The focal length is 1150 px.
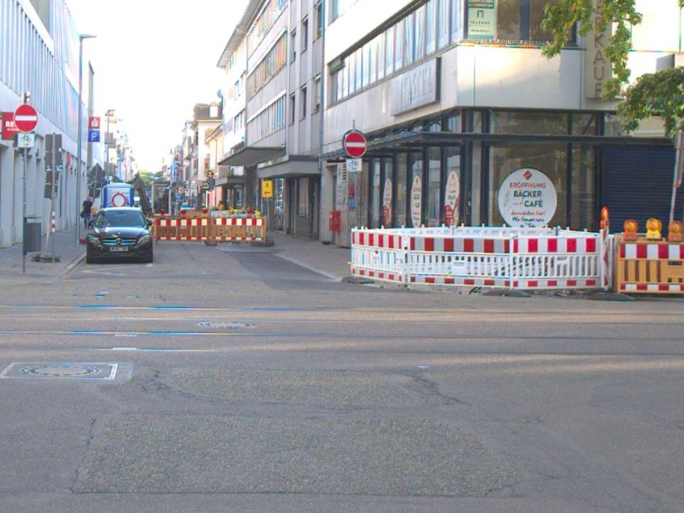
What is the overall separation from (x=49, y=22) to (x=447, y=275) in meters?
29.6

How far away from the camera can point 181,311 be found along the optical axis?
662 inches

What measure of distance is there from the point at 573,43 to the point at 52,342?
17.6 meters

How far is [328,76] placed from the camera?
45020 millimetres

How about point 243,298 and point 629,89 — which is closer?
point 243,298

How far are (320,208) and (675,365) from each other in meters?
36.7

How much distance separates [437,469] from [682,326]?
10458 mm

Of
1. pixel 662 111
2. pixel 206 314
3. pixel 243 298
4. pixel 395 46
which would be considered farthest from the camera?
pixel 395 46

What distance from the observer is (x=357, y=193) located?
132 feet

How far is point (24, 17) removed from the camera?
37601 mm

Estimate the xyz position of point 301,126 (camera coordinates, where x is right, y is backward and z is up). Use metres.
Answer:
(-1.89, -53.45, 5.77)

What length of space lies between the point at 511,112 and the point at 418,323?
475 inches

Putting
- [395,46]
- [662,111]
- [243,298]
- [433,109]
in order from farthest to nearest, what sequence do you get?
[395,46]
[433,109]
[662,111]
[243,298]

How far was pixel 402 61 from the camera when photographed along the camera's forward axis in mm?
32680

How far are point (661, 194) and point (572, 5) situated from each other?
22.3 ft

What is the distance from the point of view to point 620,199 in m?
27.8

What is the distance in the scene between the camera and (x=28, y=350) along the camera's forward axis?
12.2 meters

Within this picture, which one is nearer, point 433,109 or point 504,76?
point 504,76

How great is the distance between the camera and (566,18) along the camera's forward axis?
74.4 feet

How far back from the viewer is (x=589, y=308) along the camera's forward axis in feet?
64.1

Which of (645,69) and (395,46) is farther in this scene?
(395,46)

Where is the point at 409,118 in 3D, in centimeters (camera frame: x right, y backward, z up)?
(182, -3109, 356)

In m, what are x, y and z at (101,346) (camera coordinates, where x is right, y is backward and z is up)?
(-2.69, -12.68, -0.96)
